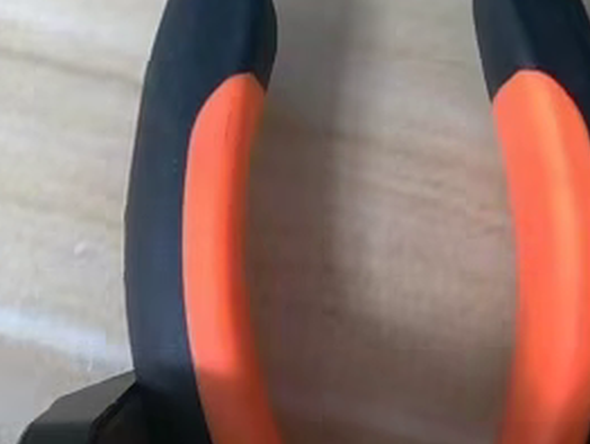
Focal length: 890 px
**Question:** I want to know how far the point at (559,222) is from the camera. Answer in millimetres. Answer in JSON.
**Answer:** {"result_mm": 99}

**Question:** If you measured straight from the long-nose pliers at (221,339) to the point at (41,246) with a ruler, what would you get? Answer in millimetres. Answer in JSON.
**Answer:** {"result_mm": 36}

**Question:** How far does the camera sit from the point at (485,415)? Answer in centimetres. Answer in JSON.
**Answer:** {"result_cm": 10.6}

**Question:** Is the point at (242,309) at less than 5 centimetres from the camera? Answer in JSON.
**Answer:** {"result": false}

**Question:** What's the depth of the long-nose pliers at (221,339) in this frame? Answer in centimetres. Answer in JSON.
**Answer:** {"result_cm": 9.0}

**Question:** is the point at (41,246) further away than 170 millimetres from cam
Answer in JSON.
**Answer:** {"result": false}

